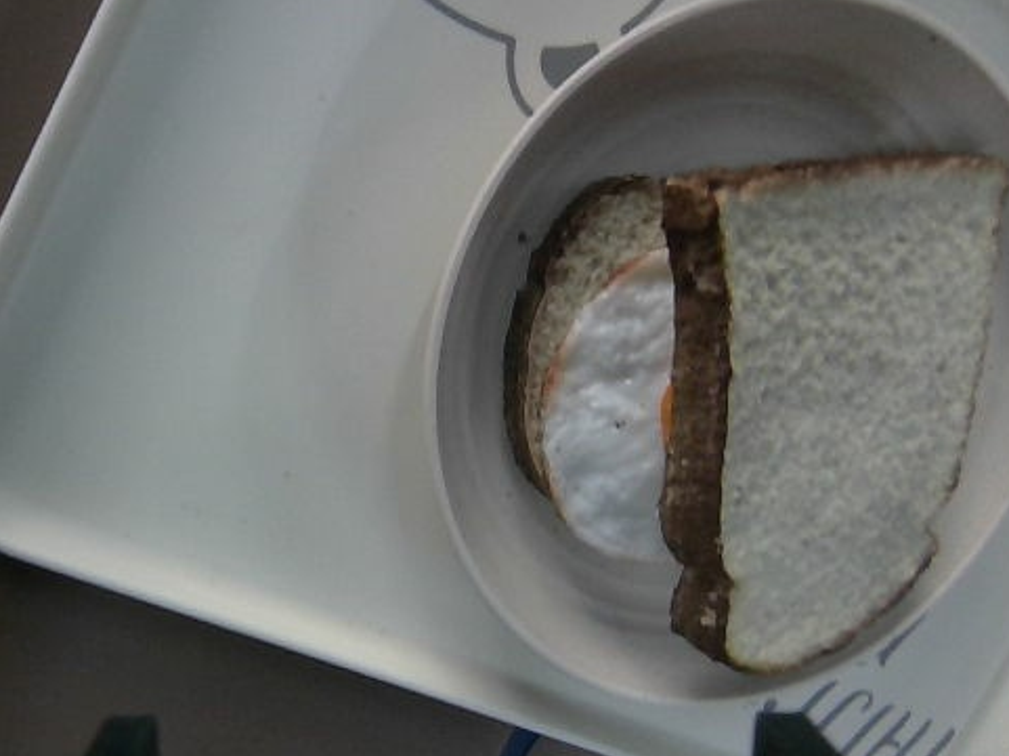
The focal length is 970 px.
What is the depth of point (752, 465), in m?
0.221
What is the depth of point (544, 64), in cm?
24.7
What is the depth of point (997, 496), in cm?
31.7
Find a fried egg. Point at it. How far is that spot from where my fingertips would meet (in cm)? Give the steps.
Where the fingertips would meet: pixel (446, 739), depth: about 16.0 cm
Fried egg: pixel (605, 395), depth: about 24.6 cm
Ahead = object depth - fingertip depth = 24.6 - 16.0 = 8.6 cm
Right of the fingertips: about 4.7 cm
Down from the fingertips: about -5.6 cm
Distance = sqrt(ahead^2 + right^2 + down^2) = sqrt(8.6^2 + 4.7^2 + (-5.6)^2) = 11.3 cm
